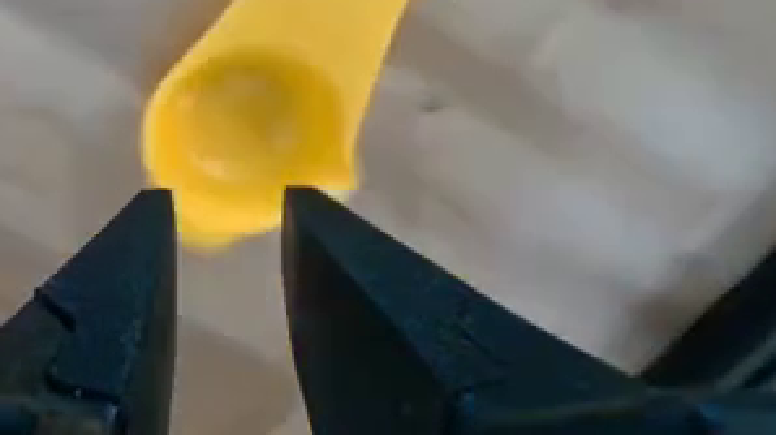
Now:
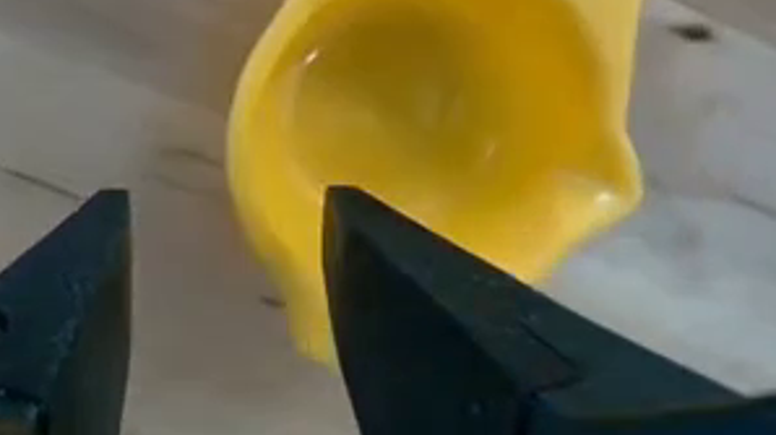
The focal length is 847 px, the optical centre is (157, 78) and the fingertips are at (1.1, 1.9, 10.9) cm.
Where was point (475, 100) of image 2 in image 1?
[283, 125]
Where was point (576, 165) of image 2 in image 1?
[329, 166]
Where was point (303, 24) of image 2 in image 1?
[193, 67]
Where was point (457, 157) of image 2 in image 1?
[270, 151]
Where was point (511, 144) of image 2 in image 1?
[299, 151]
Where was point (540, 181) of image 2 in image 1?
[310, 170]
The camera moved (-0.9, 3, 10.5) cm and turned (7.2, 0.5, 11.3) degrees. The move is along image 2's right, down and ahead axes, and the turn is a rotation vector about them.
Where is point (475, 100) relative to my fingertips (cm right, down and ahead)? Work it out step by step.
Match in image 1: (283, 125)
Lens distortion: small
Without the rotation = (283, 125) rotated by (-7.2, -0.5, -11.3) degrees = (294, 207)
Disparity in x = 294 - 475 = -181 px
Pixels from centre = 294 - 157 = 137 px
Depth = (focal length * move right - pixels from centre * move ahead) / disparity = (847 * (-0.9) - 137 * 10.5) / (-181) = (-762.3 - 1438.5) / (-181) = -2200.8 / (-181) = 12.2 cm
Right of the camera = (x - centre x) * depth / focal length = (475 - 157) * 12.2 / 847 = 4.6 cm
Down from the camera = (y - centre y) * depth / focal length = (100 - 78) * 12.2 / 847 = 0.3 cm
From the fingertips = (right, down, depth) - fingertips = (4.6, 0.3, 12.2) - (1.1, 1.9, 10.9) = (3.5, -1.6, 1.3) cm
Is that point where the fingertips would close? no
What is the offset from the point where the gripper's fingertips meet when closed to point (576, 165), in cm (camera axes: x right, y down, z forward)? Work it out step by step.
Match in image 1: (329, 166)
Lens distortion: small
Without the rotation = (329, 166) rotated by (-7.2, -0.5, -11.3) degrees = (349, 239)
Disparity in x = 349 - 576 = -227 px
Pixels from centre = 349 - 157 = 192 px
Depth = (focal length * move right - pixels from centre * move ahead) / disparity = (847 * (-0.9) - 192 * 10.5) / (-227) = (-762.3 - 2016) / (-227) = -2778.3 / (-227) = 12.2 cm
Right of the camera = (x - centre x) * depth / focal length = (576 - 157) * 12.2 / 847 = 6.0 cm
Down from the camera = (y - centre y) * depth / focal length = (165 - 78) * 12.2 / 847 = 1.3 cm
From the fingertips = (right, down, depth) - fingertips = (6.0, 1.3, 12.2) - (1.1, 1.9, 10.9) = (4.9, -0.6, 1.3) cm
Is that point where the fingertips would close? no
